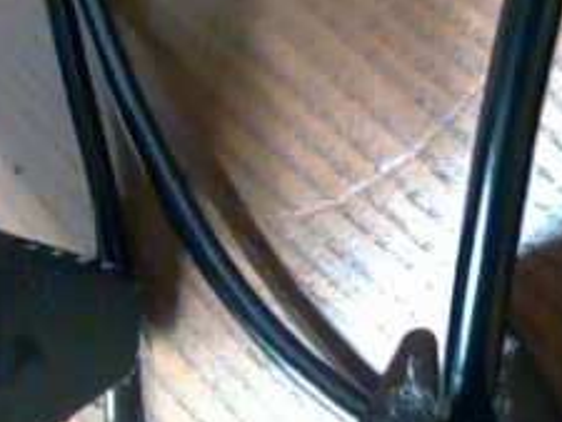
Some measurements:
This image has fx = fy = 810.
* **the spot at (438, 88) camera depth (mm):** 93
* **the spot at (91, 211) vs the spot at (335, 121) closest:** spot at (335, 121)
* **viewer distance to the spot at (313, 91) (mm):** 104
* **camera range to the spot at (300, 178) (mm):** 109
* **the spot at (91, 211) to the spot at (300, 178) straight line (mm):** 43
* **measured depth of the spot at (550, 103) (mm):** 84
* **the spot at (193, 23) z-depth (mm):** 115
